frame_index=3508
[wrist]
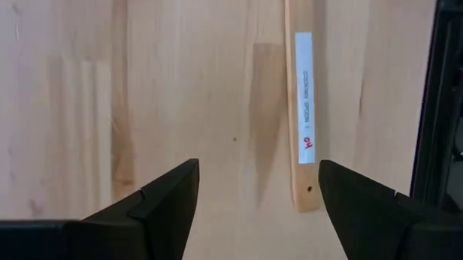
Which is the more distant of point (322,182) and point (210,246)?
Point (210,246).
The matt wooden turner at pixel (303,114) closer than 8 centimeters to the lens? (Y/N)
N.
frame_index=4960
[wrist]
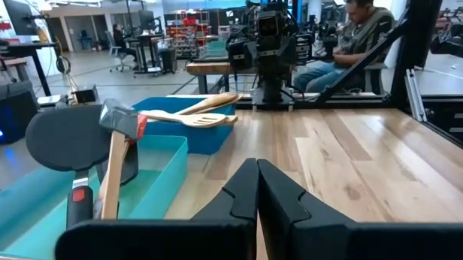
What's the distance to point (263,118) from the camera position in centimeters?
About 57.2 centimeters.
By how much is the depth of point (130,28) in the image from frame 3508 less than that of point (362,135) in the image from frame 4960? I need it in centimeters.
30.4 centimeters.
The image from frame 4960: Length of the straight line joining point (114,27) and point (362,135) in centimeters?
About 423.3 centimeters.
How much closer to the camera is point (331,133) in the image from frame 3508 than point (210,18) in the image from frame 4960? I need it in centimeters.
294.7 centimeters.
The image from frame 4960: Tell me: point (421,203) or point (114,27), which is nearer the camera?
Point (421,203).
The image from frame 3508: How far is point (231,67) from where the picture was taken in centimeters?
About 16.8 centimeters.
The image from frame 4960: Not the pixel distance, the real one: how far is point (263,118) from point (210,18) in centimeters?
About 293.6 centimeters.
